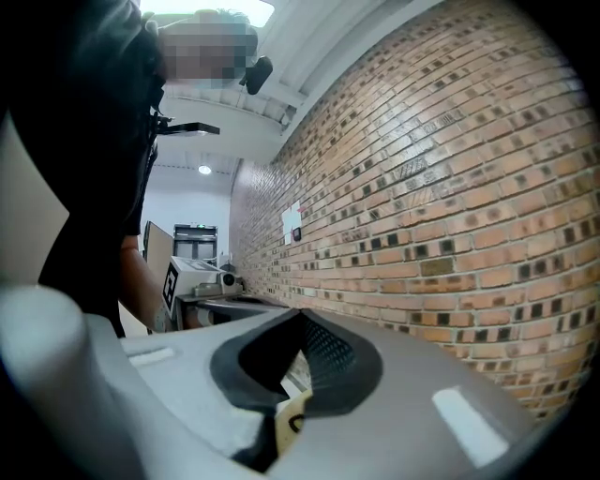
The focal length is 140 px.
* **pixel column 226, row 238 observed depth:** 537.1cm
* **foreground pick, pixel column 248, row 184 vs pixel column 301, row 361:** pixel column 301, row 361
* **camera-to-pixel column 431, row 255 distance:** 38.1cm
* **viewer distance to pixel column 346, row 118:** 69.4cm
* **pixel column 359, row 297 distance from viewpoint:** 61.8cm
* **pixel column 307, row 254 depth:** 98.5cm
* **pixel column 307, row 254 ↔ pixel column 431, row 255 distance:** 72.9cm
